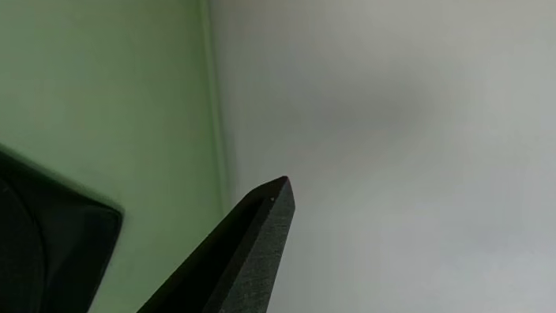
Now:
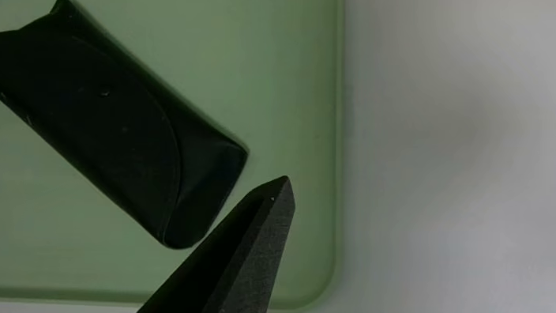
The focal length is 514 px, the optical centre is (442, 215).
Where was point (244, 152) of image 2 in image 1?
[118, 213]
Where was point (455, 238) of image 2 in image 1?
[361, 278]
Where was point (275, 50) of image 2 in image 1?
[140, 98]
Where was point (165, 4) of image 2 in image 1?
out of view
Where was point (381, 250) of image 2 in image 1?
[285, 300]
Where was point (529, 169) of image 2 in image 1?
[428, 202]
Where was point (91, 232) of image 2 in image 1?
out of view
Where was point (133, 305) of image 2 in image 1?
out of view
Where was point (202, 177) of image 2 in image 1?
[71, 249]
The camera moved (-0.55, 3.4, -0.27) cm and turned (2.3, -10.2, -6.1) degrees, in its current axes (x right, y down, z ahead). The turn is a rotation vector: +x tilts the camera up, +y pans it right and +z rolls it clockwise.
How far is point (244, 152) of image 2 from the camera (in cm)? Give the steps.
In image 1: (118, 213)
Lens distortion: small
With the camera's turn undone = (118, 213) rotated by (-2.3, 10.2, 6.1) degrees = (235, 206)
Disparity in y = 206 - 152 = 54 px
Pixels from centre = 206 - 215 = -9 px
Depth = (focal length * move down - pixels from centre * move ahead) / disparity = (514 * 3.4 - (-9) * (-0.27)) / 54 = (1747.6 - 2.43) / 54 = 1745.17 / 54 = 32.3 cm
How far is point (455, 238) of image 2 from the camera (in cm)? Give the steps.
In image 1: (361, 278)
Lens distortion: small
With the camera's turn undone = (361, 278) rotated by (-2.3, 10.2, 6.1) degrees = (446, 294)
Disparity in y = 294 - 238 = 56 px
Pixels from centre = 294 - 215 = 79 px
Depth = (focal length * move down - pixels from centre * move ahead) / disparity = (514 * 3.4 - 79 * (-0.27)) / 56 = (1747.6 - (-21.33)) / 56 = 1768.93 / 56 = 31.6 cm
